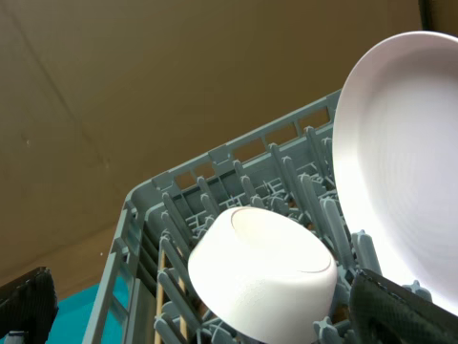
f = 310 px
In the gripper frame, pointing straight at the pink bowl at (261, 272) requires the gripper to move down.
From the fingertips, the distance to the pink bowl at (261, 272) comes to 4.7 inches.
